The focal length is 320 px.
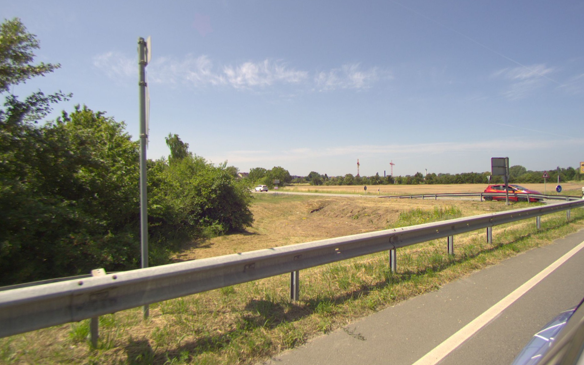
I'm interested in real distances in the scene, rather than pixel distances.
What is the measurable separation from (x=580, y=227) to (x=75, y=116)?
28154mm

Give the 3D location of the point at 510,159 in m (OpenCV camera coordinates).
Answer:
(16.05, -1.62, 23.43)

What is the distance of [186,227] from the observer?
544 inches

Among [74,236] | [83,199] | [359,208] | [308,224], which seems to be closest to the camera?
[74,236]

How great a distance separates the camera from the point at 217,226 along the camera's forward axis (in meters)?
14.2

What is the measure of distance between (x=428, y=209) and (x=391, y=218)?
9.39 ft

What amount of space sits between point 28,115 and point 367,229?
71.1 ft

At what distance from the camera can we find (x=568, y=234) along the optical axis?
29.9 feet

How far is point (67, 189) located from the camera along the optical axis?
8.28 m

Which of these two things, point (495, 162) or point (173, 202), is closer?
point (173, 202)

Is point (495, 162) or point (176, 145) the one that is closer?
point (495, 162)

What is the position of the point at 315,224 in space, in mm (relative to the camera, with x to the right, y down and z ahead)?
(2117, 3618, 28280)

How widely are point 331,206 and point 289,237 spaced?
39.1 ft

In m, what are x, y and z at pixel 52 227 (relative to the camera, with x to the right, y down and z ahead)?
(-4.65, 0.84, 6.15)

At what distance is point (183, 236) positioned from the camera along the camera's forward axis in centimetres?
1319

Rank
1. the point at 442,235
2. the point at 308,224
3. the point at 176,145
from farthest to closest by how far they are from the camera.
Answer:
the point at 176,145 → the point at 308,224 → the point at 442,235

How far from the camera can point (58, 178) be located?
7930 millimetres

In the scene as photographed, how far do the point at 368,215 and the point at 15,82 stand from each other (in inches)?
987

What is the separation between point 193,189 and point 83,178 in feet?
19.9

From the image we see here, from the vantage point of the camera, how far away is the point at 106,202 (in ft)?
29.9

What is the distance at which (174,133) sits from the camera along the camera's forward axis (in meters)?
51.8

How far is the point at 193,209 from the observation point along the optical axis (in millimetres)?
14707

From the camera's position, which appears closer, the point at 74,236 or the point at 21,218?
the point at 21,218
